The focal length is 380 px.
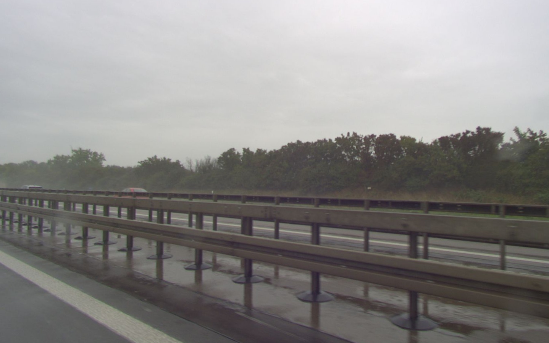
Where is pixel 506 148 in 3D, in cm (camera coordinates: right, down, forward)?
(1748, -168, 2765)

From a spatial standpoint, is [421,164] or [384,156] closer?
[421,164]

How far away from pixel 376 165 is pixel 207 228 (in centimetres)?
2386

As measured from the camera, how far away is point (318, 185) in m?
34.6

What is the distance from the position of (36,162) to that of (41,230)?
436 inches

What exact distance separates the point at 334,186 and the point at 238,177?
1399cm

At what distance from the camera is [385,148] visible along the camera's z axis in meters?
32.9

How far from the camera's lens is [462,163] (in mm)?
27170

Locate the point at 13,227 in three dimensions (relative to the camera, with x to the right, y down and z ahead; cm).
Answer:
(-888, 187, 1362)

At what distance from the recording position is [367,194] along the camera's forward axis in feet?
106

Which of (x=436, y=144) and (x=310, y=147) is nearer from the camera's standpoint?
(x=436, y=144)

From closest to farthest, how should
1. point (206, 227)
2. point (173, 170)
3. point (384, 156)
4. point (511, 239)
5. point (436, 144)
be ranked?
1. point (511, 239)
2. point (206, 227)
3. point (436, 144)
4. point (384, 156)
5. point (173, 170)

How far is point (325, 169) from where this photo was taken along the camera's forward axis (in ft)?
118

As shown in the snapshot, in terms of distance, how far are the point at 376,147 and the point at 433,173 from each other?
735 centimetres

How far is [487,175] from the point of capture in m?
26.0

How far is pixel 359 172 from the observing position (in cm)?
3423

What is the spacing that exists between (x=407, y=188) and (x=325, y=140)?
10.9 m

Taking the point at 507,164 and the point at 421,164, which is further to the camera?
the point at 421,164

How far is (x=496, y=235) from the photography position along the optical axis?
3220 millimetres

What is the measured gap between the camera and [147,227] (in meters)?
14.3

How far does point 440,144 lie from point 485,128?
342 centimetres

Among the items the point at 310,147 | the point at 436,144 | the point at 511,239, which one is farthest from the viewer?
the point at 310,147

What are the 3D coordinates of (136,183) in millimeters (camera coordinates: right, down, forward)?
(-22349, 1851, 63818)
